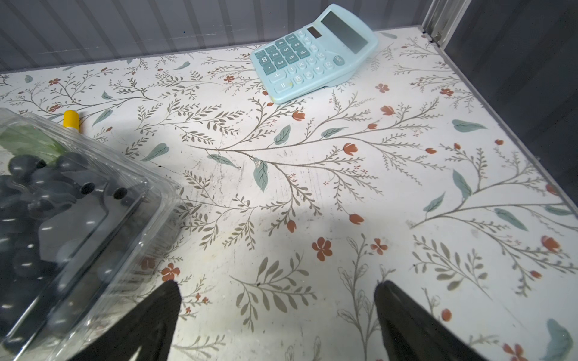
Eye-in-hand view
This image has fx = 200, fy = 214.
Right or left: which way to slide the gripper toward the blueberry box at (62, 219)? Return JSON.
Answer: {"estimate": "left"}
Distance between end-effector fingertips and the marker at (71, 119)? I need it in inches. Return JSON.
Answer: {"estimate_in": 13.3}
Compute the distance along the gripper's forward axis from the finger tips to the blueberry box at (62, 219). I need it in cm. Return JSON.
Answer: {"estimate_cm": 3.8}
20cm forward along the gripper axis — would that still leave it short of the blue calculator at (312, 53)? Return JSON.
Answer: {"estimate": true}
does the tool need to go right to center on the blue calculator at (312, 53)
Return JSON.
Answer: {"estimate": true}
